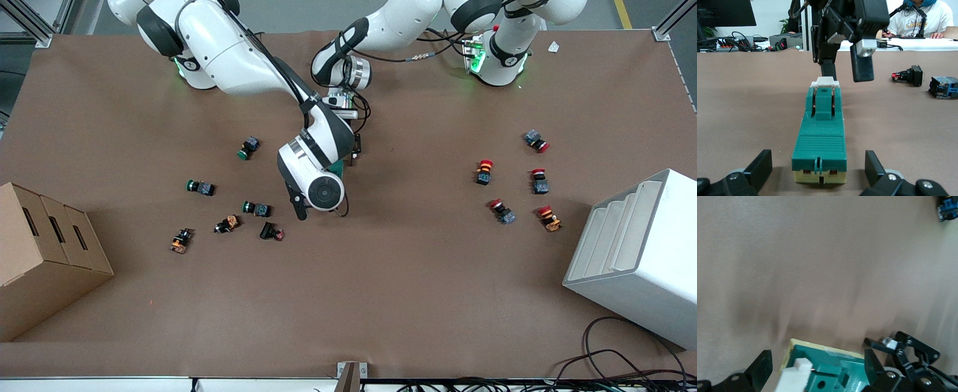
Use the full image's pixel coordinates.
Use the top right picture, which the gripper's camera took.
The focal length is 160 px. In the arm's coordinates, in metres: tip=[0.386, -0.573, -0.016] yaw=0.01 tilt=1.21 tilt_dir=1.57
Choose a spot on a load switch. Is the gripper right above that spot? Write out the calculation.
Load switch: pixel (821, 136)
Going straight down, the gripper lands at: (818, 159)
Error right in the image ~ 0.003 m
Error up in the image ~ -0.005 m (as if seen from straight overhead; perspective puts the point's pixel above the landing spot)
Image right, in the arm's axes = (cos(yaw), sin(yaw)) = (cos(0.01), sin(0.01)) = (1.000, 0.010)
Image up, in the arm's axes = (-sin(yaw), cos(yaw)) = (-0.010, 1.000)
Move = error right * image right + error up * image up = 0.003 * (1.000, 0.010) + (-0.005) * (-0.010, 1.000) = (0.003, -0.005) m
New position = tip + move = (0.386, -0.573) + (0.003, -0.005) = (0.389, -0.578) m
Distance to move = sqrt(0.003**2 + (-0.005)**2) = 0.006 m
Lined up (within 0.02 m)? 0.006 < 0.02, so yes
